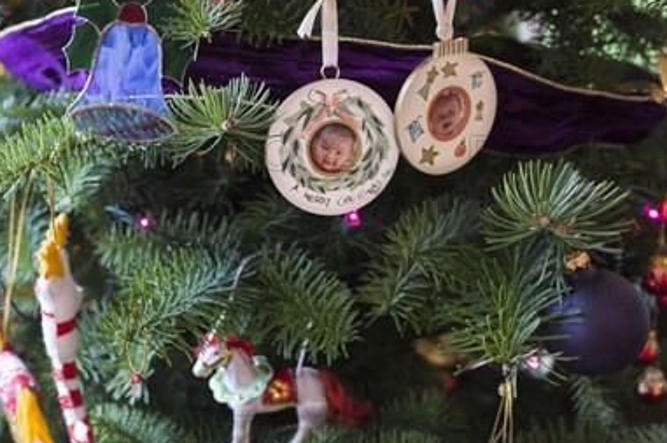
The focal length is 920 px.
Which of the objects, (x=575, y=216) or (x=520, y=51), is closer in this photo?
(x=575, y=216)

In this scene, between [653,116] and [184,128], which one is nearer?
[184,128]

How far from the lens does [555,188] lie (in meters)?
0.57

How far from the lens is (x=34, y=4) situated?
31.9 inches

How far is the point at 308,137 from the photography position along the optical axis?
603mm

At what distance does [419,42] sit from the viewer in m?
0.72

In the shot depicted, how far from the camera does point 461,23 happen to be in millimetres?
726

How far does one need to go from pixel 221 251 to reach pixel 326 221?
10 cm

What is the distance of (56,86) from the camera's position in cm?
76

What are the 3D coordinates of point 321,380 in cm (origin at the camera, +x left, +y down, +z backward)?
(1, 13, -74)

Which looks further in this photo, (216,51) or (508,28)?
(508,28)

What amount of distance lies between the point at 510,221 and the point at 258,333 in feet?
0.66

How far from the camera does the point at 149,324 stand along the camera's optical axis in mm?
593

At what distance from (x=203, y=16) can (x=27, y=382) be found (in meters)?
0.34

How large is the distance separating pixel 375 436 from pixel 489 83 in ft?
0.98

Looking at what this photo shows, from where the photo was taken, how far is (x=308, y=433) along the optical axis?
2.42ft

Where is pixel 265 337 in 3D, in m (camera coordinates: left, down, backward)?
(0.05, 0.09, -0.72)

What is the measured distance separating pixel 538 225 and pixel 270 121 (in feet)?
0.57

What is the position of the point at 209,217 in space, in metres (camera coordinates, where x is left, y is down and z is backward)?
(0.10, 0.00, -0.74)

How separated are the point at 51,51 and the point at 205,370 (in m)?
0.27

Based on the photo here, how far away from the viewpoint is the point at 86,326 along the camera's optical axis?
0.75 metres
